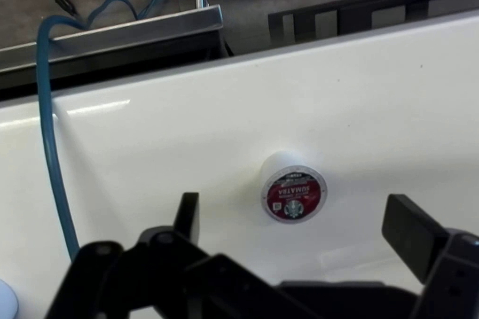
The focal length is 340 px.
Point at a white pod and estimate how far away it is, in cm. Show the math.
Position in the image: (293, 183)
Edges: (261, 167), (317, 212)
Span in the image = √((317 - 261)² + (212 - 167)²) = 72 px
Physical span ≈ 5.7 cm
Distance from the camera = focal length × physical span / span in the image = 340 × 5.7 / 72 = 26.9 cm
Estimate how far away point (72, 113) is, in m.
0.28
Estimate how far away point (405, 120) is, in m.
0.29
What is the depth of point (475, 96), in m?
0.28
